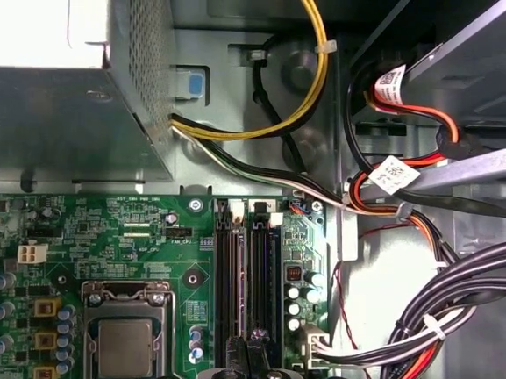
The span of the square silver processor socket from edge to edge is 3 centimetres.
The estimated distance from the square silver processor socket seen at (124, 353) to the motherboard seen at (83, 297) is 4 centimetres.
